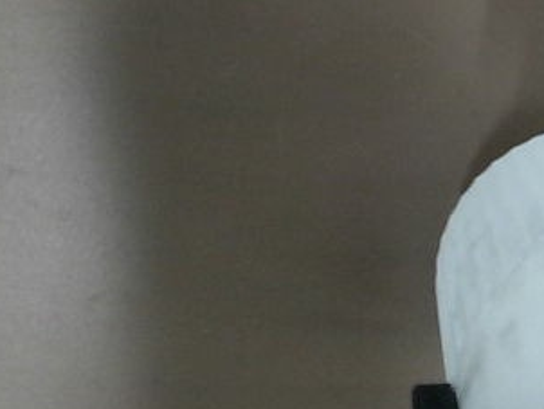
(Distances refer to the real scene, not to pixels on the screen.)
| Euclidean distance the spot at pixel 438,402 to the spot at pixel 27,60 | 6 inches |
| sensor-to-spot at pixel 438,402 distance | 6 inches |
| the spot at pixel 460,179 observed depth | 9 inches |
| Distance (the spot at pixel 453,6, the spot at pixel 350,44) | 1 inch |
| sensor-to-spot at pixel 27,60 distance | 9 inches |
